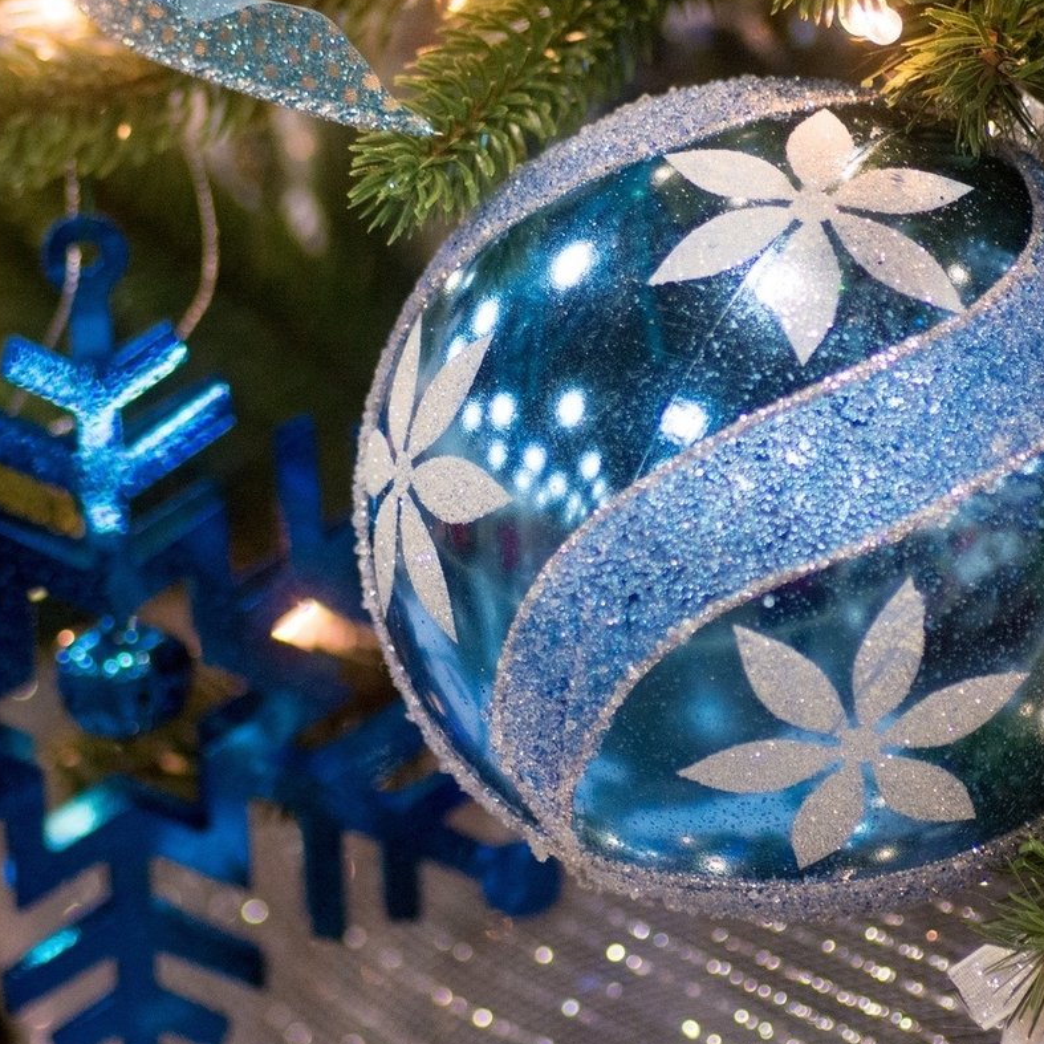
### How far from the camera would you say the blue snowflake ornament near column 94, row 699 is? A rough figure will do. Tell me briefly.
That's 414 mm.

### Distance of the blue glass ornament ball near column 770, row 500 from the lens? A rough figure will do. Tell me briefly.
I'd say 323 mm.

